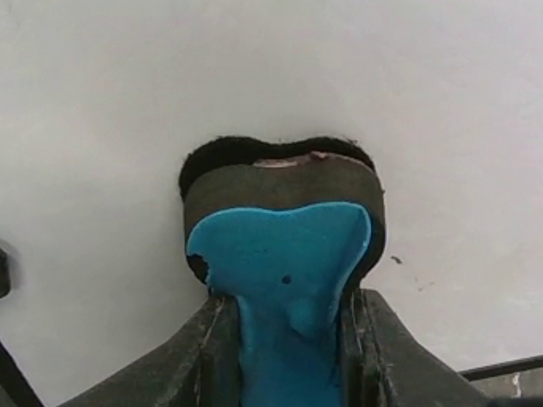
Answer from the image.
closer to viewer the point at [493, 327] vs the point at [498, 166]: the point at [498, 166]
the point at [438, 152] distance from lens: 5.2 in
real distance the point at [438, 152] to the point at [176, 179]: 2.0 in
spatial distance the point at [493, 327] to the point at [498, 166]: 2.1 in
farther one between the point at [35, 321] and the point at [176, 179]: the point at [35, 321]
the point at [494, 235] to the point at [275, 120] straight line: 2.3 in
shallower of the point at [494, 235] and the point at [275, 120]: the point at [275, 120]
